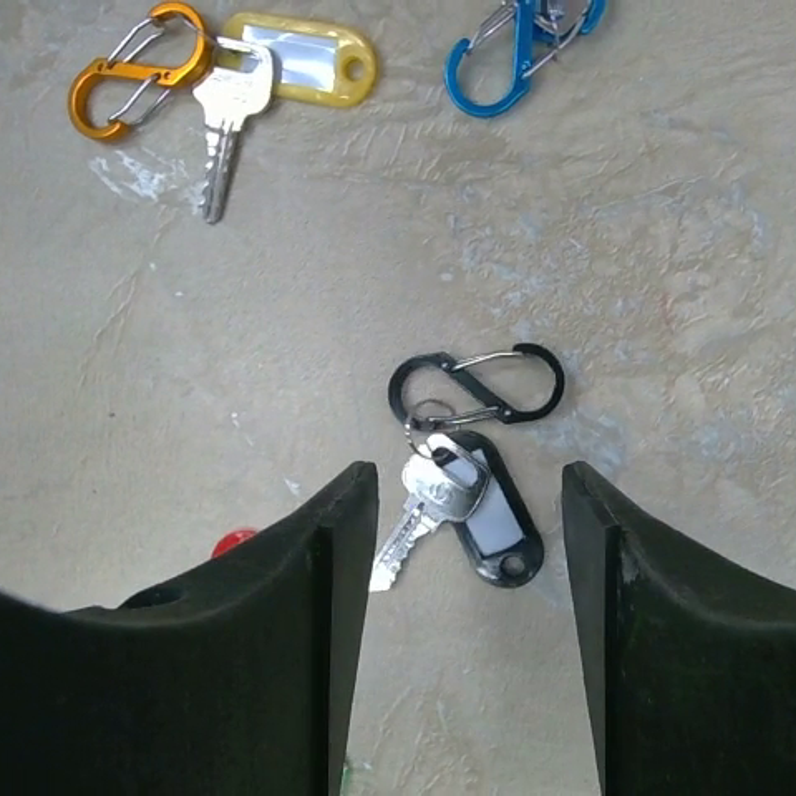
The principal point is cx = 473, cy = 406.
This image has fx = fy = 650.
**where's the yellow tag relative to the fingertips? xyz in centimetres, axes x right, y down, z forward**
-4.2, -11.6, 4.0

